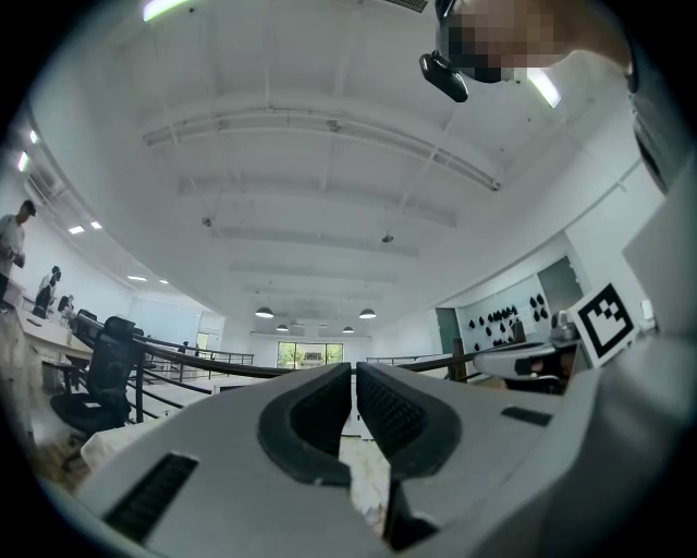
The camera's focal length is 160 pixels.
In camera coordinates, the point at [398, 186] has a depth of 2.64 metres.
distance from the point at [365, 288] to the point at [232, 219] is roughly 4.51 metres
The point at [391, 219] has a depth from the camera of 3.37 metres.
The estimated depth of the point at [232, 219] from the camera is 3.11 metres.
The estimated distance from the point at [391, 219] to the point at [398, 186] is 0.82 metres.
How much farther the point at [365, 288] is than the point at [359, 258] from the camera: 1.26 metres.
